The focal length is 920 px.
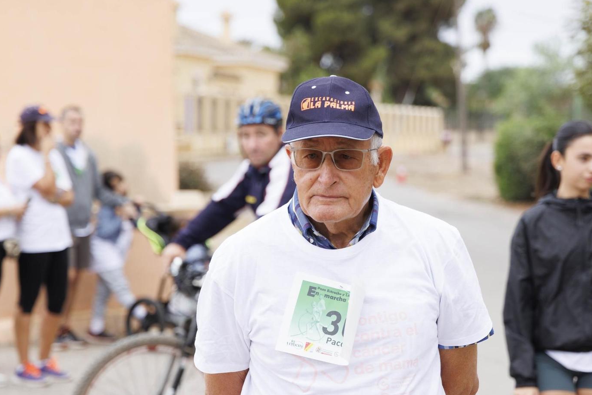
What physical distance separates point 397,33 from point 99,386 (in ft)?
192

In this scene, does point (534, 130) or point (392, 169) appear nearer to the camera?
point (534, 130)

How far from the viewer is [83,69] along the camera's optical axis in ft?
28.2

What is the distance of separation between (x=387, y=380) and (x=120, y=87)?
22.4 ft

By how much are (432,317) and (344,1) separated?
60.5 meters

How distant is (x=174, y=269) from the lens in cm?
475

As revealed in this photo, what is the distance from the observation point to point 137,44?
8637 mm

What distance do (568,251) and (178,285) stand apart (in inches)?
80.7

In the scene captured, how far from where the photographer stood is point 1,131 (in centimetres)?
849

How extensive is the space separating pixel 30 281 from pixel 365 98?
5088 mm

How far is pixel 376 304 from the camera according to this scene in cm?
226

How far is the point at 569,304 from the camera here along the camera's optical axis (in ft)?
12.0

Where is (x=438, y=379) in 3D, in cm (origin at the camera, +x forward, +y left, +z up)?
(240, -37, -48)

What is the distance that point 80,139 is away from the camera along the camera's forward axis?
27.3 ft

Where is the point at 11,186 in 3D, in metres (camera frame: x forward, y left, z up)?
(6.99, 2.13, 0.08)

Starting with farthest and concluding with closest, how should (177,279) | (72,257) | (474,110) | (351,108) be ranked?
1. (474,110)
2. (72,257)
3. (177,279)
4. (351,108)

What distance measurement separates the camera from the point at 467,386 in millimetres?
2617

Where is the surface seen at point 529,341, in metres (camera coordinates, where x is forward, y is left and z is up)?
(3.70, -0.95, -0.59)

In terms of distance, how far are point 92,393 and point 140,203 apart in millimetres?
3174

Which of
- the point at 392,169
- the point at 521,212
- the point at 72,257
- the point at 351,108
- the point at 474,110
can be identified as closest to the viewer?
the point at 351,108

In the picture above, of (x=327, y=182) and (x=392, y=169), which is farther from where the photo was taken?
(x=392, y=169)

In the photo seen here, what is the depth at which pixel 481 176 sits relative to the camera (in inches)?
1328
